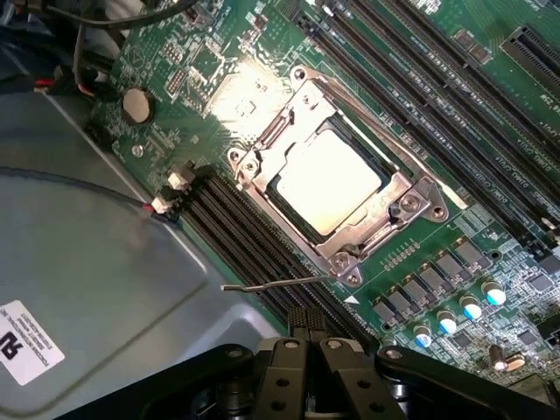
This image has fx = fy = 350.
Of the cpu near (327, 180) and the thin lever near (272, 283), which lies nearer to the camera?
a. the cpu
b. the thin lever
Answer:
a.
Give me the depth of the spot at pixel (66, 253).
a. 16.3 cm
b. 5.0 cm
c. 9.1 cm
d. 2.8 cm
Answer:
a.
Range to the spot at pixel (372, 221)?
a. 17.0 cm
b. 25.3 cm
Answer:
a.
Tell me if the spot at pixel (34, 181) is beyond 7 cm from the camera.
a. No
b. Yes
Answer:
b.
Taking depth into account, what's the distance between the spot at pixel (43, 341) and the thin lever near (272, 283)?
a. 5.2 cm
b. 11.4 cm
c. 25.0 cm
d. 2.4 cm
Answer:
b.
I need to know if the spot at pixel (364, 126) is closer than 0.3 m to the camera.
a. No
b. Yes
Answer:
b.
